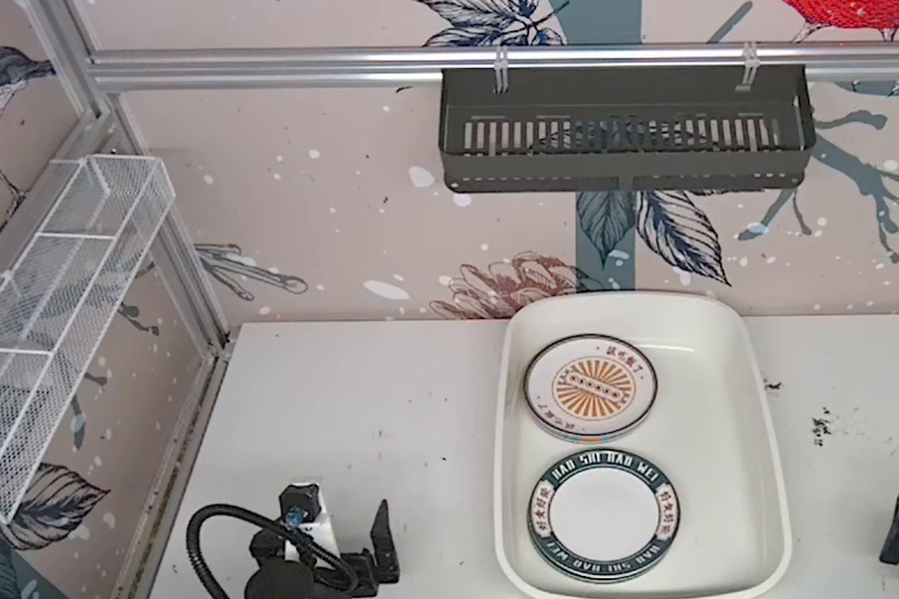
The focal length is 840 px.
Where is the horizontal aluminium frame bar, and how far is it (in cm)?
(616, 63), 92.7 cm
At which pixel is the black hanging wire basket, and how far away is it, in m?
(500, 129), 0.956 m
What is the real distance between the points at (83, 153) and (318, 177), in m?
0.27
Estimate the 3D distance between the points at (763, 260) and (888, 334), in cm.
22.0
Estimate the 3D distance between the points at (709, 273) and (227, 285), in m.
0.70
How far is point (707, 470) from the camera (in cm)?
106.9
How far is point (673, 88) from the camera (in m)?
0.95
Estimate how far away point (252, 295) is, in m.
1.24
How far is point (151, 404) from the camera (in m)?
1.15
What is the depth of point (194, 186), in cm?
108.7
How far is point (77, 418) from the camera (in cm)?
96.7
